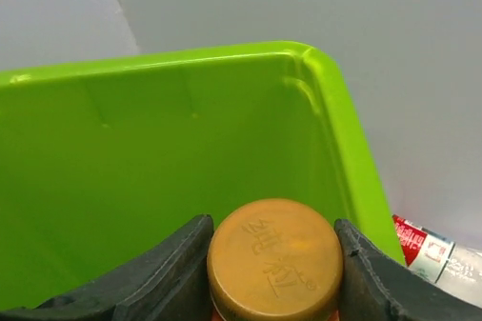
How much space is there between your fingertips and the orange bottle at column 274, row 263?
The gap is 4.0 cm.
